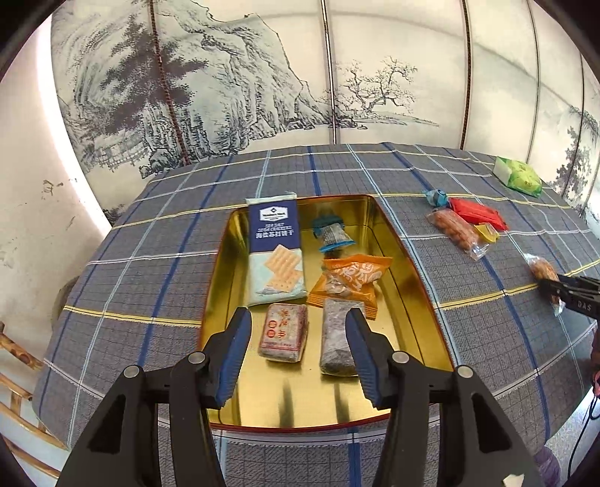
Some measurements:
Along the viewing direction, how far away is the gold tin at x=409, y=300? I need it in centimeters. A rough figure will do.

19 centimeters

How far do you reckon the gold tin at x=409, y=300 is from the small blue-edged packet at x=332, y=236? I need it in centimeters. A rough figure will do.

11 centimeters

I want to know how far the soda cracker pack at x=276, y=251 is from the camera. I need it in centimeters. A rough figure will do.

23 centimeters

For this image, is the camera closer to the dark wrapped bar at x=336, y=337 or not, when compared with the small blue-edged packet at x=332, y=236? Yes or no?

yes

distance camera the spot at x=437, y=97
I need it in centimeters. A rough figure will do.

53 centimeters

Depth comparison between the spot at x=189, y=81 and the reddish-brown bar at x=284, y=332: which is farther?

the spot at x=189, y=81

